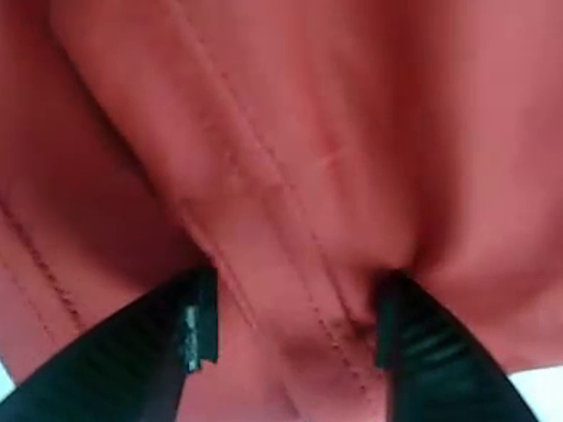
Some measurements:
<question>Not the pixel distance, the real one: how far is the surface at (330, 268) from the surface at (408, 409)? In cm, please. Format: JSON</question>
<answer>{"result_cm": 3.6}</answer>
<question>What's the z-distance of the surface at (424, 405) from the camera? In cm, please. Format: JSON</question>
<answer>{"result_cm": 9.3}</answer>
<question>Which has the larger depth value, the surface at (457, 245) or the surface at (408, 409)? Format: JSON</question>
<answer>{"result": "surface at (457, 245)"}</answer>
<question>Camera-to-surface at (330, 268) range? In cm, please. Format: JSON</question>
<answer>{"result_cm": 12.2}</answer>
